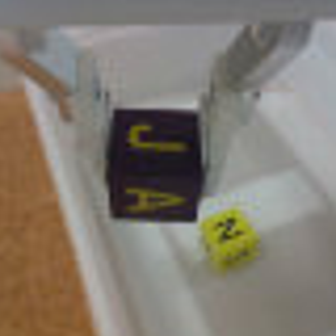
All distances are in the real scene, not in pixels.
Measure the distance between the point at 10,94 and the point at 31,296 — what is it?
23.2cm

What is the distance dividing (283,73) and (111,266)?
284mm

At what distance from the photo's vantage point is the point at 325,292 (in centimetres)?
34.6

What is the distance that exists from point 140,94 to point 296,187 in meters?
0.190

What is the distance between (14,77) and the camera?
0.477 meters

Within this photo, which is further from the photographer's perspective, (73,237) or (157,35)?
(157,35)

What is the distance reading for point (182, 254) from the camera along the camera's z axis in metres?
0.370

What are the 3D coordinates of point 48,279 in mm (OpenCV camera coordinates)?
(-95, 89, 355)

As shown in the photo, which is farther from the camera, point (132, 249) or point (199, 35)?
point (199, 35)

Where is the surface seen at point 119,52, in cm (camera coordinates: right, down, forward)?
(-4.7, -11.2, 42.9)

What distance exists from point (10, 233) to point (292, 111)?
307 millimetres

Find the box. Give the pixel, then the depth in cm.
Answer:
[292,161], 43.1 cm

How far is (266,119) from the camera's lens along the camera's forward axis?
47.0 cm

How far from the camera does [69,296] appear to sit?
0.348 meters

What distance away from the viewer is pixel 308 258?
0.364 meters

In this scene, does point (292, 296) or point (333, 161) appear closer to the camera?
point (292, 296)

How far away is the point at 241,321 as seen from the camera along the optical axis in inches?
13.15

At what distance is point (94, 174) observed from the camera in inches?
16.67
